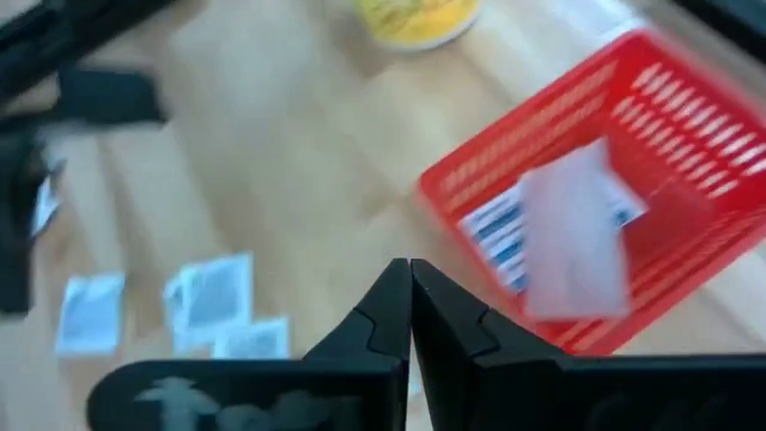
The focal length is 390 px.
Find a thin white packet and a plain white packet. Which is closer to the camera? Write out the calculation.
Thin white packet: pixel (91, 310), depth ~ 26.8 cm
Plain white packet: pixel (576, 253), depth ~ 22.1 cm
Compare the depths: 22.1 < 26.8
Answer: plain white packet
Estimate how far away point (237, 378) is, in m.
0.035
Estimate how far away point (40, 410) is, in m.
0.252
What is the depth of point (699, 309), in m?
0.206
